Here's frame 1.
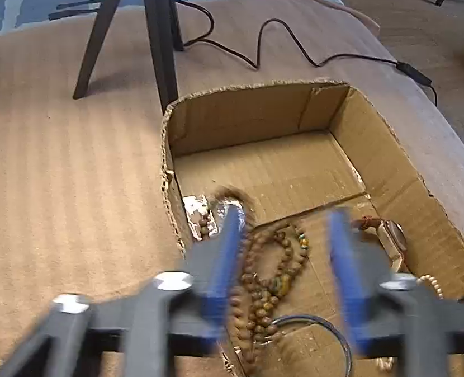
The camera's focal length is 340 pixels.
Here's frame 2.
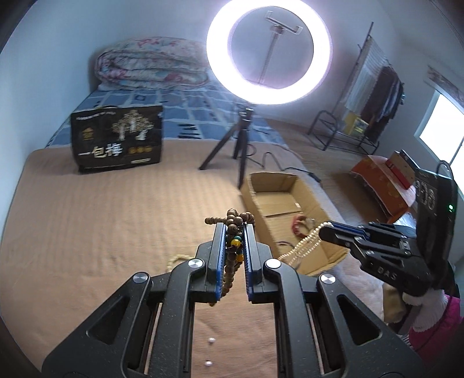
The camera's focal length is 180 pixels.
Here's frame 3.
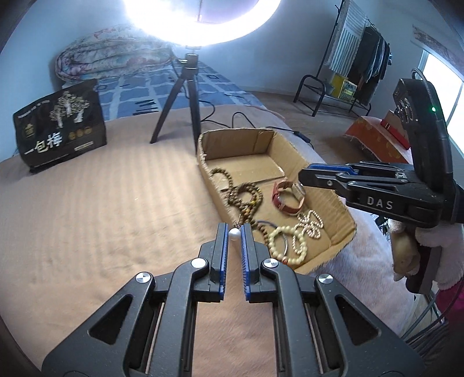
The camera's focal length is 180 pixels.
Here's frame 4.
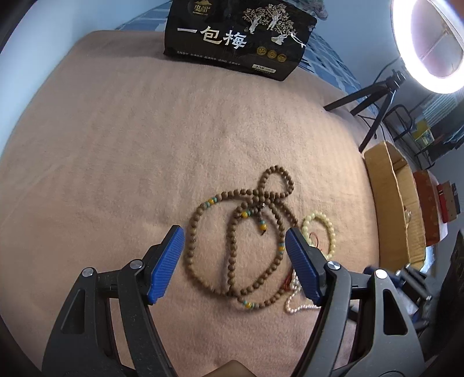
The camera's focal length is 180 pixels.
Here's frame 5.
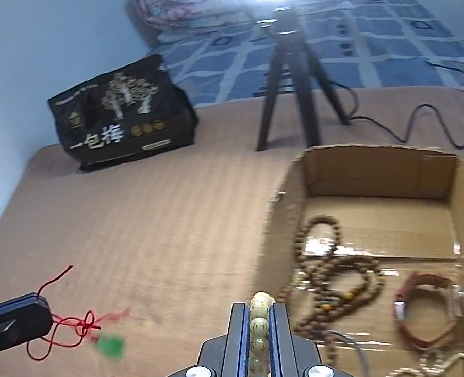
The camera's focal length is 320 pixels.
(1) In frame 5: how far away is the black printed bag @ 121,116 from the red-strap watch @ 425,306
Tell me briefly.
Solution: 47.3 cm
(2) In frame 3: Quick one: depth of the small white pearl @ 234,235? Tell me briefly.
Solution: Estimated at 11.7 cm.
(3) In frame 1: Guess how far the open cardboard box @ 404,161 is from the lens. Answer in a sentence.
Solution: It's roughly 24.3 cm from the lens.
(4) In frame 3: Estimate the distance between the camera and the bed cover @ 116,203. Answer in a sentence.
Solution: The camera is 23.8 cm from the bed cover @ 116,203.
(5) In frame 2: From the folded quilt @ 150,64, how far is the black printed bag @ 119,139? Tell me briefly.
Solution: Roughly 72.8 cm in a straight line.
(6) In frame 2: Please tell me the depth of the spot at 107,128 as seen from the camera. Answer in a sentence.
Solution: The camera is 31.4 cm from the spot at 107,128.
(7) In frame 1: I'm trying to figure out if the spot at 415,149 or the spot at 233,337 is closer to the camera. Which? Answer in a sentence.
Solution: That's the spot at 233,337.
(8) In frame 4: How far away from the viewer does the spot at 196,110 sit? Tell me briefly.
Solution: Looks like 20.6 cm.
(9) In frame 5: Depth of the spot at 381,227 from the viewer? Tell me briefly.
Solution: Close to 27.8 cm.
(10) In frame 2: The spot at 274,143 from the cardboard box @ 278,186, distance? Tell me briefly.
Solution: 32.5 cm or so.
